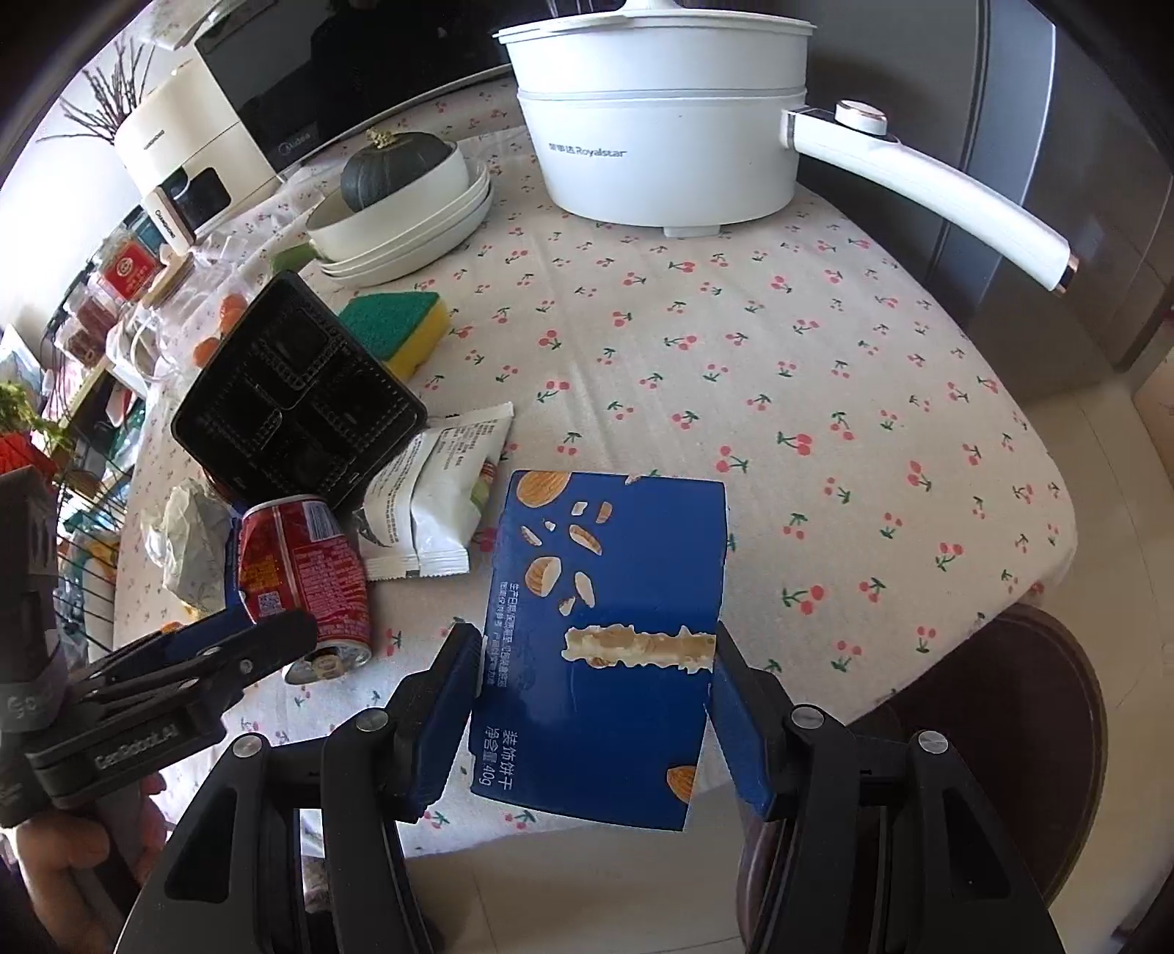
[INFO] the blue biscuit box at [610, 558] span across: 6 centimeters.
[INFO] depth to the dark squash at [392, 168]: 25 centimeters.
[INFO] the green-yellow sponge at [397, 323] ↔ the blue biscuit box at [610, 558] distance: 22 centimeters.
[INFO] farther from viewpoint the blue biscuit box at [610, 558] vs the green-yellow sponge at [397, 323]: The green-yellow sponge.
